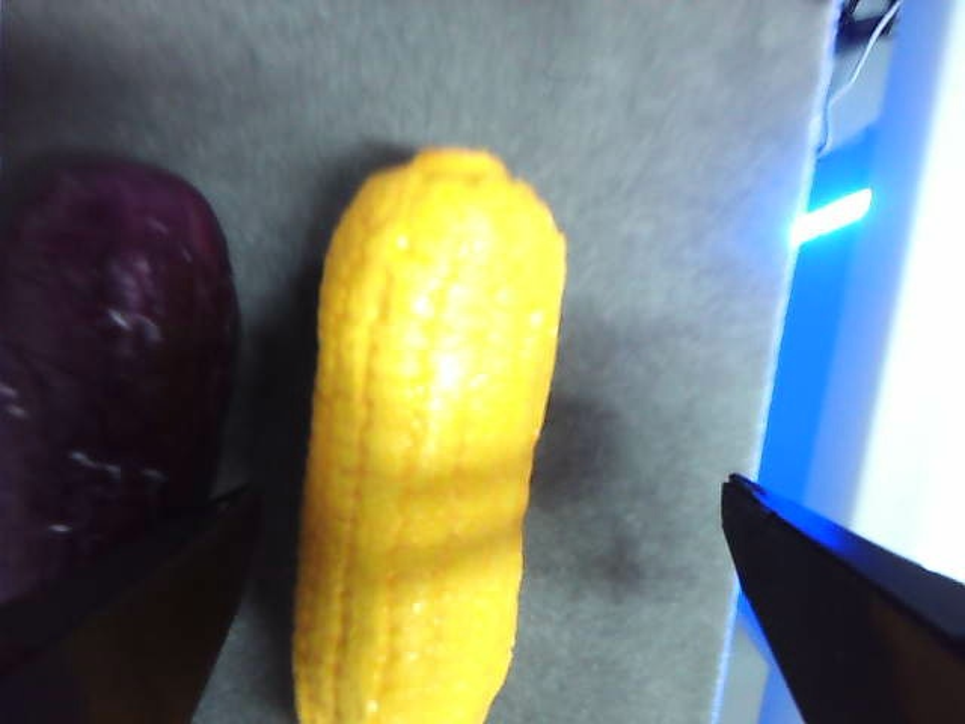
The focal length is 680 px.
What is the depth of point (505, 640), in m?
0.12
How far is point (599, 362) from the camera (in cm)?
15.6
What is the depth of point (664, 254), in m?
0.16
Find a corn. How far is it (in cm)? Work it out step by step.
Location: (424, 438)
Endpoints: (313, 430), (533, 449)
Span in pixels = √((533 − 313)² + (449 − 430)²) = 221 px
True span ≈ 4.0 cm
Depth = focal length × true span ÷ span in pixels = 680 × 4.0 ÷ 221 = 12.3 cm
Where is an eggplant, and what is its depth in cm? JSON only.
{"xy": [106, 379], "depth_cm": 11.8}
